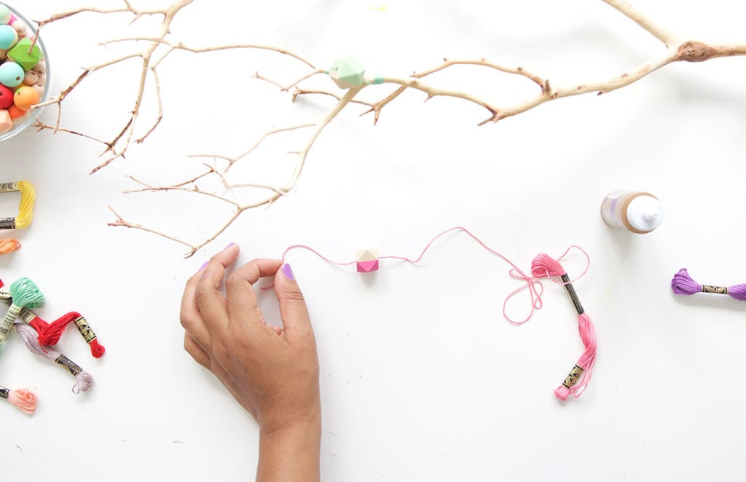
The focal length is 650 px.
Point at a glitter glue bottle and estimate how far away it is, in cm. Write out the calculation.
Location: (632, 211)
Edge pixels: (601, 207), (664, 215)
Apparent size = √((664 − 601)² + (215 − 207)²) = 64 px
Actual size ≈ 4.8 cm
Distance = focal length × actual size ÷ apparent size = 650 × 4.8 ÷ 64 = 48.8 cm
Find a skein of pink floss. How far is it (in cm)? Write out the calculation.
Location: (583, 328)
Edge pixels: (554, 259), (585, 389)
Apparent size = √((585 − 554)² + (389 − 259)²) = 134 px
Actual size ≈ 11.0 cm
Distance = focal length × actual size ÷ apparent size = 650 × 11.0 ÷ 134 = 53.4 cm
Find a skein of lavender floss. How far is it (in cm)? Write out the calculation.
Location: (55, 357)
Edge pixels: (13, 325), (90, 386)
Apparent size = √((90 − 13)² + (386 − 325)²) = 98 px
Actual size ≈ 8.2 cm
Distance = focal length × actual size ÷ apparent size = 650 × 8.2 ÷ 98 = 54.4 cm
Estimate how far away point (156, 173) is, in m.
0.538
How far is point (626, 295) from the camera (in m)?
0.542
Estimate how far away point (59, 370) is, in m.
0.545
